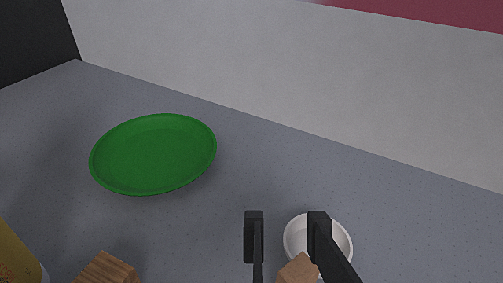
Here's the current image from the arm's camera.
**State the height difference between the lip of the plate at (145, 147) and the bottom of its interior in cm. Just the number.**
1.1

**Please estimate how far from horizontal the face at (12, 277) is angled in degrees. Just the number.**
90

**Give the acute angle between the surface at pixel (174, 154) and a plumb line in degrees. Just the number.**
90

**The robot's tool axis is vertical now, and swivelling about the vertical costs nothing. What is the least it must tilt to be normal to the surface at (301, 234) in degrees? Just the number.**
1

